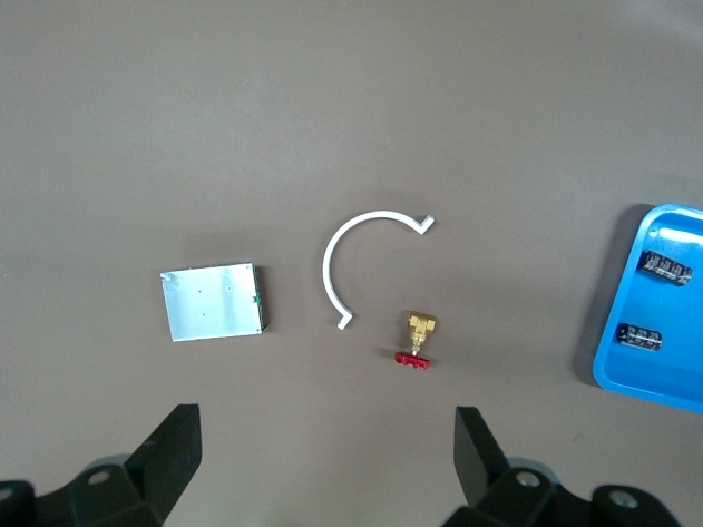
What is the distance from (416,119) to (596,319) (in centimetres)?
37.8

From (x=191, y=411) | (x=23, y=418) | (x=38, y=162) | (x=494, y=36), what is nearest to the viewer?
(x=191, y=411)

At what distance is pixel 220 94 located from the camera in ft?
1.943

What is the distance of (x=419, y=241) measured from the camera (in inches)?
23.81

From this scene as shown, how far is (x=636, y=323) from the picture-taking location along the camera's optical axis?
0.602m

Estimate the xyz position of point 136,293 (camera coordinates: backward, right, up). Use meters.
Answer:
(-0.636, -0.317, -0.045)

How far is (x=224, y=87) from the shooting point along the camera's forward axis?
591 millimetres

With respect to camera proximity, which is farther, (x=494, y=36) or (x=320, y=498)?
(x=320, y=498)

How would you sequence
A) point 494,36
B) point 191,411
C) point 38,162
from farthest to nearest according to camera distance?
point 38,162 > point 494,36 > point 191,411

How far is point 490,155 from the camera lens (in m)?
0.585

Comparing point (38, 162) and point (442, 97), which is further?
point (38, 162)

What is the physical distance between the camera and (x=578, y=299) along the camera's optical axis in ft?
1.980

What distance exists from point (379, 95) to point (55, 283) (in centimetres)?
54.6

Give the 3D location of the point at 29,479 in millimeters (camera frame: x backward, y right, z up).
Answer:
(-683, -511, -344)

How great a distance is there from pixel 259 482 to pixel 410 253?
426mm

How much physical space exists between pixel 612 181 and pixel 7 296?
88.8 centimetres

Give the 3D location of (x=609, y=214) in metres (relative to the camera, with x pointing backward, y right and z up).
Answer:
(-0.586, 0.355, 0.067)

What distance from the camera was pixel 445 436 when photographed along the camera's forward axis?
2.101 ft

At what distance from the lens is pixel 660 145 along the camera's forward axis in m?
0.571

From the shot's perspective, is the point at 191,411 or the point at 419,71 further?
the point at 419,71

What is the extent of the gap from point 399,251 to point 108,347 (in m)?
0.458

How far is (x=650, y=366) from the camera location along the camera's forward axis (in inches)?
23.94

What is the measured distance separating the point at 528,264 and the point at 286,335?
359 millimetres
